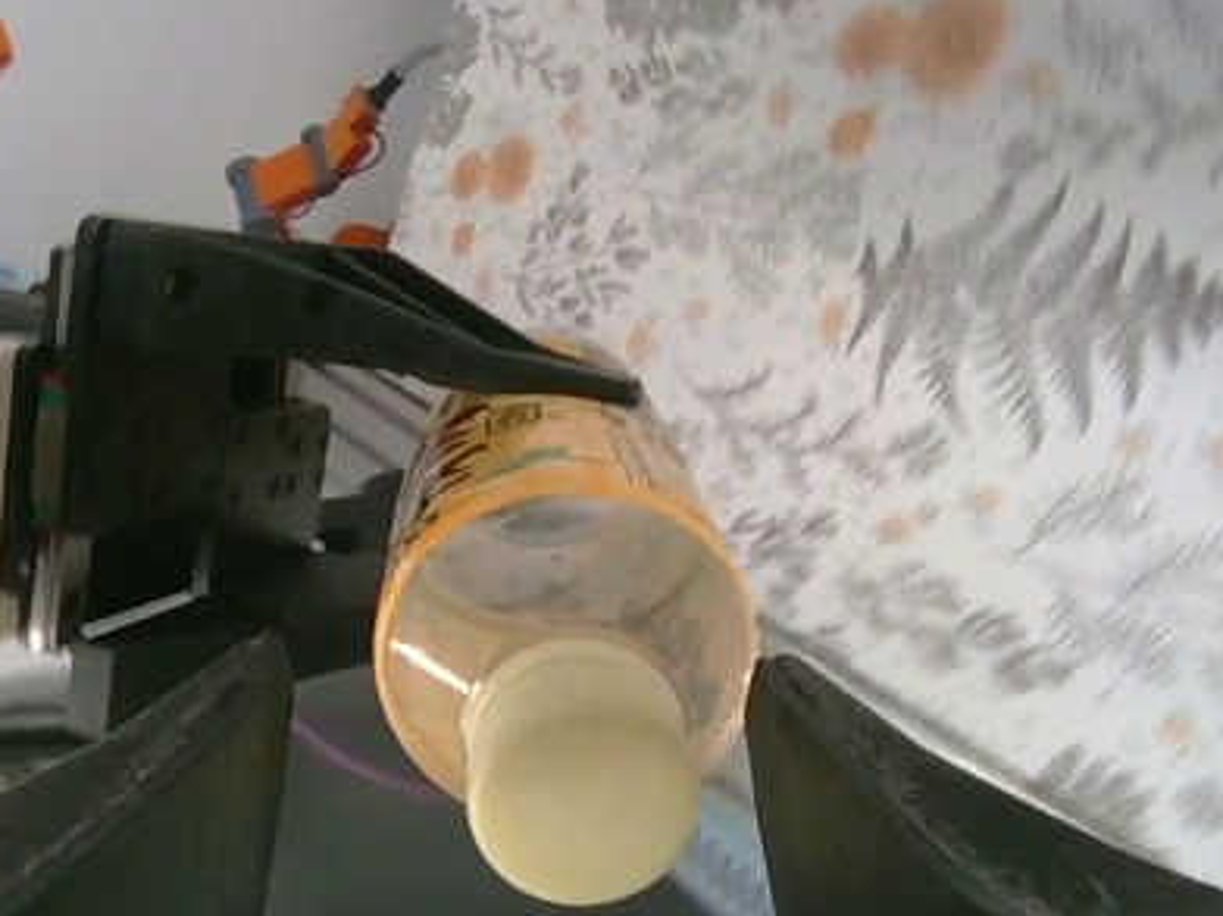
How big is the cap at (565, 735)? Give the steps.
Actual span: about 3.5 cm
Opposite edges: (537, 644), (616, 897)
Apparent span = sqrt((616 - 537)^2 + (897 - 644)^2) = 265 px
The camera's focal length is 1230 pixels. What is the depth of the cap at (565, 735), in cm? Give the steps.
Distance from the camera = focal length * actual span / apparent span = 1230 * 3.5 / 265 = 16.2 cm
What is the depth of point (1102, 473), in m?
0.441
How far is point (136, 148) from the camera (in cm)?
74.4
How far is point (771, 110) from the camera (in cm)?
56.6
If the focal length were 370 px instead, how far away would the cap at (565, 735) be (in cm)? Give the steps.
Distance from the camera = focal length * actual span / apparent span = 370 * 3.5 / 265 = 4.9 cm
